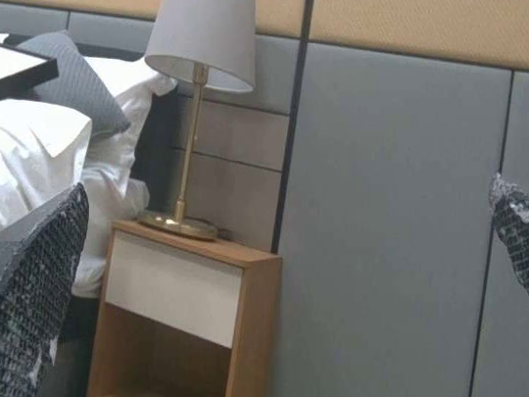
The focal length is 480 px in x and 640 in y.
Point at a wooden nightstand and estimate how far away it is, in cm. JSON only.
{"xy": [186, 352], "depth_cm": 146.6}
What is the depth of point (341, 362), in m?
1.34
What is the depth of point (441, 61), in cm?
129.4
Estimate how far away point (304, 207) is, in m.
1.40
